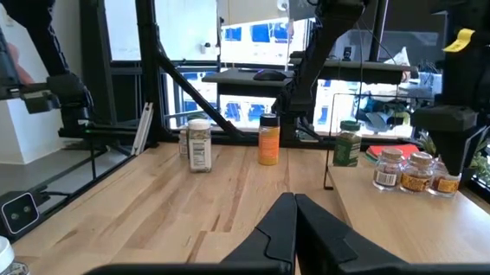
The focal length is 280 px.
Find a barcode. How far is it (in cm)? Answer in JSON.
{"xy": [385, 178], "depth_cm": 43.3}
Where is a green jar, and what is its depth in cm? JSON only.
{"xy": [348, 137], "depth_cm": 60.0}
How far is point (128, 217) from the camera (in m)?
0.426
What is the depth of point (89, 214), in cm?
43.2
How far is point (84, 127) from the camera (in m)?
0.795
